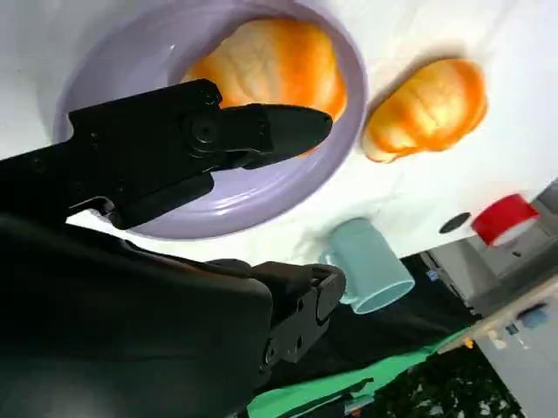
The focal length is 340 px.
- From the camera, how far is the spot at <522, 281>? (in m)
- Estimated at 1.631 m.
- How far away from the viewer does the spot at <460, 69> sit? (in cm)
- I'd say 25.0 cm.
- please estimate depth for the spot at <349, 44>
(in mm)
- 191 mm.
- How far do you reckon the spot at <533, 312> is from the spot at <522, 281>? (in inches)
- I'd say 11.8 in.
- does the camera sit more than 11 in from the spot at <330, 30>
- nope
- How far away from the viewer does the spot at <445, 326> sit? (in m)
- The depth is 0.954 m.
